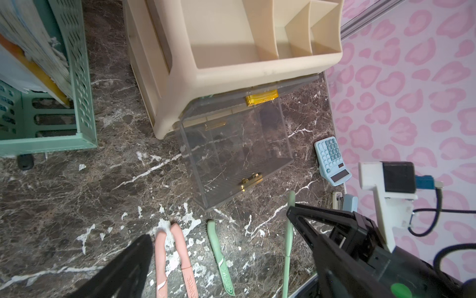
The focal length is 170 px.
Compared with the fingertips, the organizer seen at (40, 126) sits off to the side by 290 millimetres to the left.
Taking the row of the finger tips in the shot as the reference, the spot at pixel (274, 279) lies below it.
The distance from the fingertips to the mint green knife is 286 millimetres.
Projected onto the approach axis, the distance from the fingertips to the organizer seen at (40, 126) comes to 176 millimetres.
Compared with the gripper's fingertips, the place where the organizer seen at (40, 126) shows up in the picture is higher.
